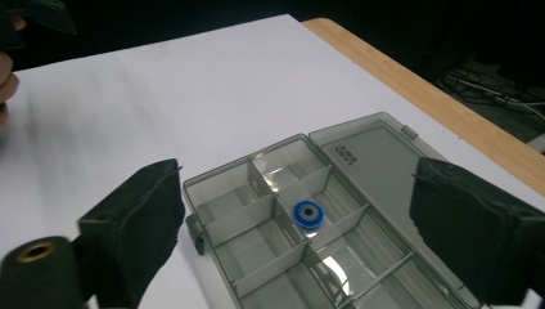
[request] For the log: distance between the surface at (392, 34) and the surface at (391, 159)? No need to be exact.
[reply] About 1.26 m.
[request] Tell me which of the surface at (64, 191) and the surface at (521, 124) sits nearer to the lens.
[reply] The surface at (64, 191).
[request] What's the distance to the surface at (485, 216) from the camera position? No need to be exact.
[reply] About 0.06 m.
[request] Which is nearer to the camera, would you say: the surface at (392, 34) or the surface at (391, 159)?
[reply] The surface at (391, 159).
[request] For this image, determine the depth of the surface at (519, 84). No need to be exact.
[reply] About 1.56 m.
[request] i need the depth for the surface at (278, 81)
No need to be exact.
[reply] About 0.42 m.
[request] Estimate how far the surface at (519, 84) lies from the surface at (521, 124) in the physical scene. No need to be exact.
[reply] About 0.34 m.
